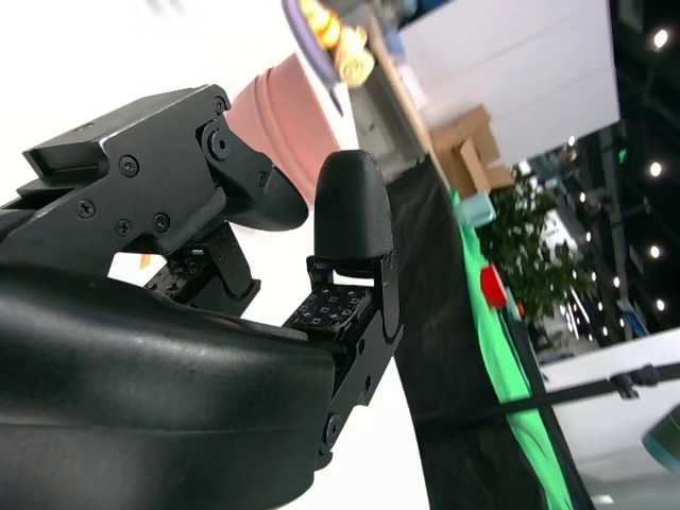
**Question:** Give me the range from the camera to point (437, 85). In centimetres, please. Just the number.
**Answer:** 202.2

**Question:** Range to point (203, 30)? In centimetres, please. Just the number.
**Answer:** 44.3

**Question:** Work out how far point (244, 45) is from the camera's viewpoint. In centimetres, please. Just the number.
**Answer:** 54.1

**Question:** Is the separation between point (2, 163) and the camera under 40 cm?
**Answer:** Yep

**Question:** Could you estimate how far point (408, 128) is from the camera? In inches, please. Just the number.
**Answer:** 73.6

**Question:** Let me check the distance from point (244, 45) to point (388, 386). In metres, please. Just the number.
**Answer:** 0.475

